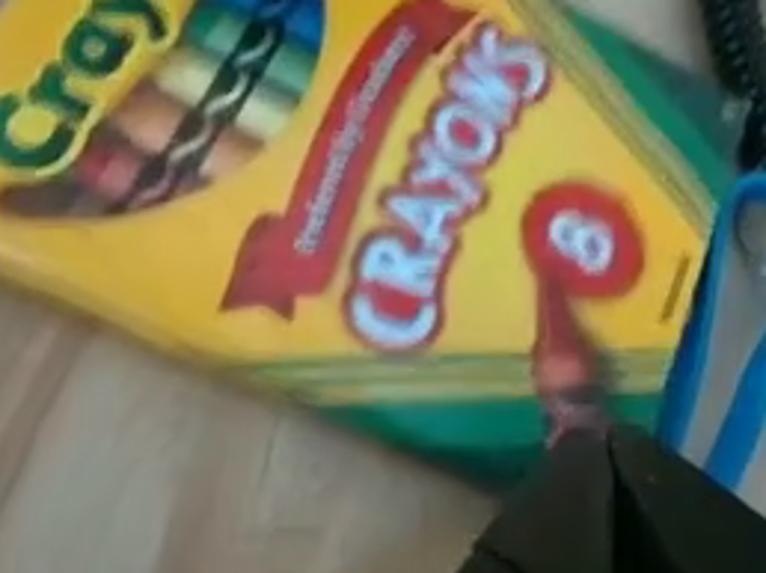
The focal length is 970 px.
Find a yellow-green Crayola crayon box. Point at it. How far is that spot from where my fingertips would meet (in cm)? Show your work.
Where the fingertips would meet: pixel (608, 462), depth ~ 11.0 cm
Yellow-green Crayola crayon box: pixel (283, 138), depth ~ 12.1 cm
Forward = object depth - fingertip depth = 12.1 - 11.0 = 1.1 cm
Right of the fingertips ~ -4.0 cm
Down from the fingertips ~ -3.9 cm
Total distance = sqrt(forward**2 + right**2 + down**2) = sqrt(1.1**2 + (-4.0)**2 + (-3.9)**2) = 5.7 cm
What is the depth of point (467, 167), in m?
0.129
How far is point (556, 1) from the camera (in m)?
0.144
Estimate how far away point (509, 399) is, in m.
0.122
